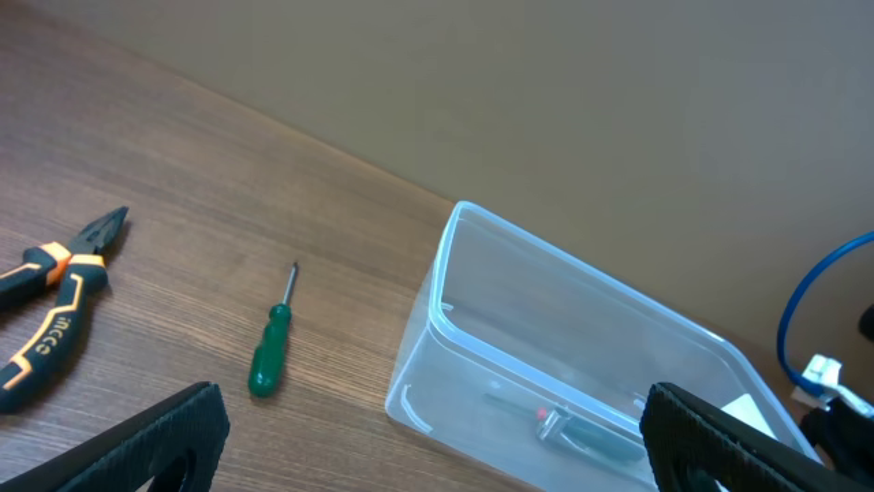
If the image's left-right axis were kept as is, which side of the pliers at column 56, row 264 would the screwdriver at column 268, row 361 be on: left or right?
Right.
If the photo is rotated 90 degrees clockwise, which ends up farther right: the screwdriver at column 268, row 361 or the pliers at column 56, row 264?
The pliers.
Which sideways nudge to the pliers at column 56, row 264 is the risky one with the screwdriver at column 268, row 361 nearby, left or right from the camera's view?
Right.
